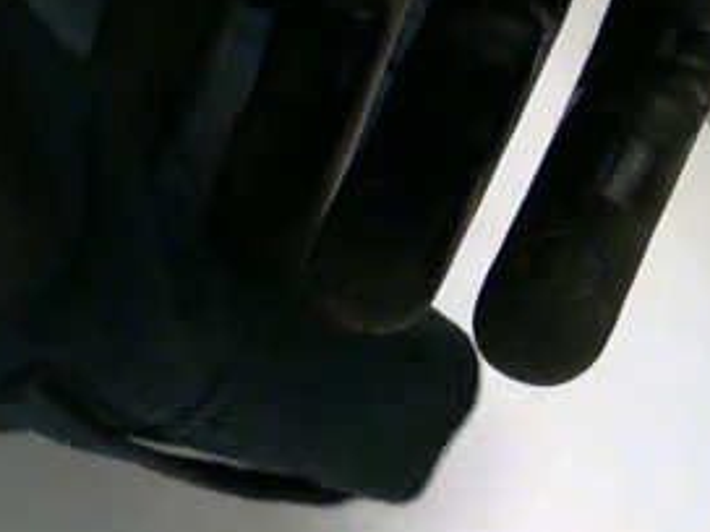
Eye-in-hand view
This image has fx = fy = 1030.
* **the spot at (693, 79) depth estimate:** 12.5 centimetres
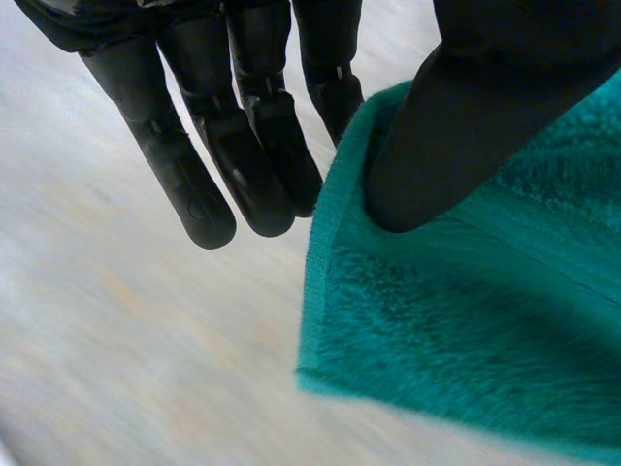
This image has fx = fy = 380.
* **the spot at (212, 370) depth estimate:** 49.2 centimetres
